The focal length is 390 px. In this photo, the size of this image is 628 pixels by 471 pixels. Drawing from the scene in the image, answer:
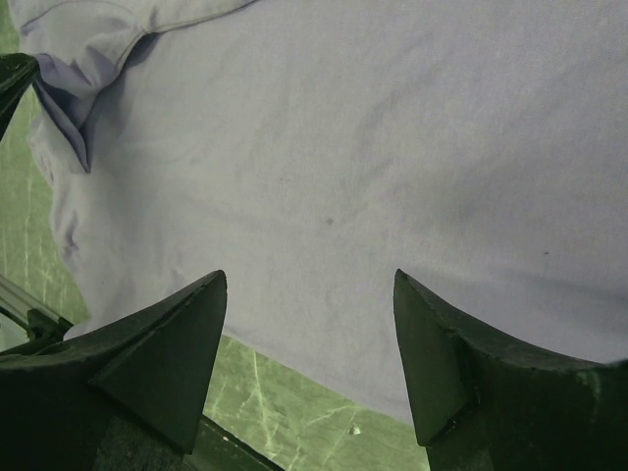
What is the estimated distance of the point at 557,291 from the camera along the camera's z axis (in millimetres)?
171

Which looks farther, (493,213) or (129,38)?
(129,38)

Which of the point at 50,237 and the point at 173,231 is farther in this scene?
the point at 50,237

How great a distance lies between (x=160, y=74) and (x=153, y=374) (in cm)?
27.6

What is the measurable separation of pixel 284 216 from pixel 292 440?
17.3 centimetres

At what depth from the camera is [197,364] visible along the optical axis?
11.5 cm

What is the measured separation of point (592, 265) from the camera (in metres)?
0.162

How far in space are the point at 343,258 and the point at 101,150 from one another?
0.920 feet

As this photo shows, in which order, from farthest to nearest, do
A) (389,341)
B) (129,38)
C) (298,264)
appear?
(129,38) → (298,264) → (389,341)

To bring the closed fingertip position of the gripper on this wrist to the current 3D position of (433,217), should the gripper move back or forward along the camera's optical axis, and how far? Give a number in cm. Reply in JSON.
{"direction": "forward", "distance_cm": 4.9}

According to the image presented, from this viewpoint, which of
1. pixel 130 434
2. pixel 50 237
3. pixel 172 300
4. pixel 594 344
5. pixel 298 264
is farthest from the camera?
pixel 50 237

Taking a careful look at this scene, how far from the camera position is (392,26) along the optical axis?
0.191m

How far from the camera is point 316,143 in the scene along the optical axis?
9.03 inches

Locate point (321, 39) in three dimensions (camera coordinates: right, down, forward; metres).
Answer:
(0.000, -0.108, 0.214)

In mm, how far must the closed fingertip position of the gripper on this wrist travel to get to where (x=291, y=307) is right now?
122

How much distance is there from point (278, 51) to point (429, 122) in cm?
10.5

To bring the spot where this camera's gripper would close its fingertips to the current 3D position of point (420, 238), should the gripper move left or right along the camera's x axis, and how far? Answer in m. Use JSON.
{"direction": "right", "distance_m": 0.057}

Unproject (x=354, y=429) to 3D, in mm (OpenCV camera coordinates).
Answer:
(22, 130, 255)

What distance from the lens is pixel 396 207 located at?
0.683 feet

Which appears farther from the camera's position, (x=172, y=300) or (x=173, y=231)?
(x=173, y=231)

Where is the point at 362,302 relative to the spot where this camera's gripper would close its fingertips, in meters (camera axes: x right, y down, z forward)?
(0.030, 0.023, 0.083)

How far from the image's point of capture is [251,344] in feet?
0.978

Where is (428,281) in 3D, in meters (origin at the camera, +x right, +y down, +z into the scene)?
(0.057, 0.025, 0.206)

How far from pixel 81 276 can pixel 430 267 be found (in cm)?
41.9

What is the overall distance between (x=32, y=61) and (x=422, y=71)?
292 millimetres

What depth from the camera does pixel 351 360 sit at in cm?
24.5

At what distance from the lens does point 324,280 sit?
0.245 metres
